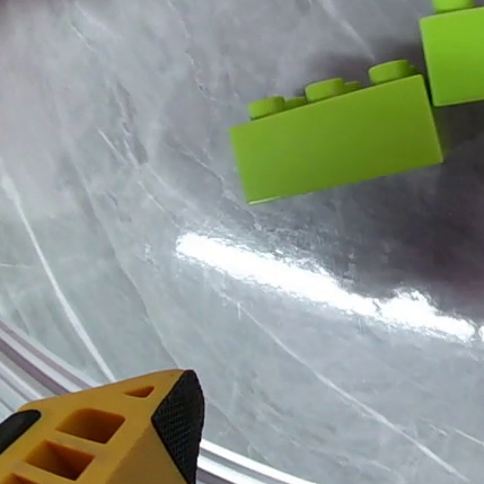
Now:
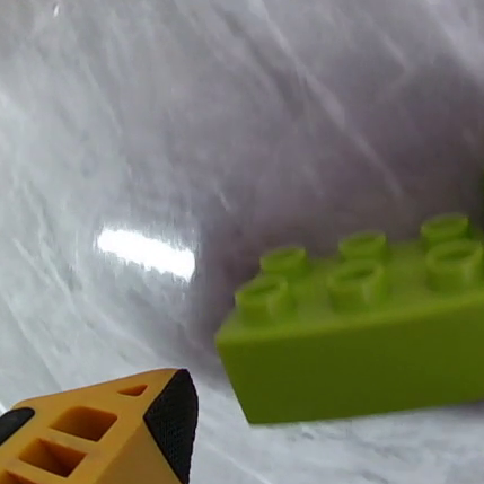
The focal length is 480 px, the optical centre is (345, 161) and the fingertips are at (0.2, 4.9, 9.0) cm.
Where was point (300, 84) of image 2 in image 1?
out of view
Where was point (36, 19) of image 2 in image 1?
out of view
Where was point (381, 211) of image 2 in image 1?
[360, 71]
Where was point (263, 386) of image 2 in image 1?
[257, 163]
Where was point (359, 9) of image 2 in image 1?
out of view
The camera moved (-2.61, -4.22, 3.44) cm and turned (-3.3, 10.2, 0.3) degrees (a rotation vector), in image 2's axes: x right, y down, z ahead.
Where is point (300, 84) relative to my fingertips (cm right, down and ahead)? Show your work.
Same point in image 1: out of view, so can't triangulate
Depth by eye ≈ 9.3 cm
Right of the camera = (x - centre x) × depth / focal length = (300 - 345) × 9.3 / 480 = -0.9 cm
Down from the camera = (y - centre y) × depth / focal length = (84 - 161) × 9.3 / 480 = -1.5 cm
From the fingertips = (right, down, depth) - fingertips = (-0.9, -1.5, 9.3) - (0.2, 4.9, 9.0) = (-1.1, -6.4, 0.3) cm
Would closing now pinch that exact spot? no
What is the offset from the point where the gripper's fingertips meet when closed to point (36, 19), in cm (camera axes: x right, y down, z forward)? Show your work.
Same point in image 1: out of view, so can't triangulate
Depth by eye ≈ 9.7 cm
Right of the camera ≈ -7.8 cm
Down from the camera ≈ -3.6 cm
From the fingertips = (right, down, depth) - fingertips = (-7.8, -3.6, 9.7) - (0.2, 4.9, 9.0) = (-8.0, -8.5, 0.7) cm
Would closing now pinch that exact spot? no
